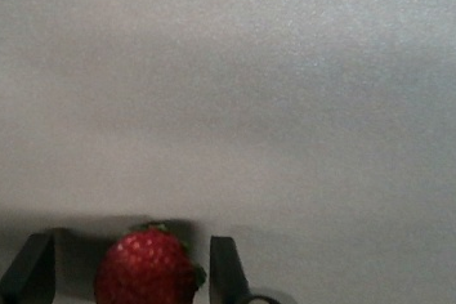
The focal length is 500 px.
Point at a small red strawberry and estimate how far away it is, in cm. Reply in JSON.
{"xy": [148, 280], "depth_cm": 14.3}
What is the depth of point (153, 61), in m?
0.150
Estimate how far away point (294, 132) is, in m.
0.160
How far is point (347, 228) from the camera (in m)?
0.169
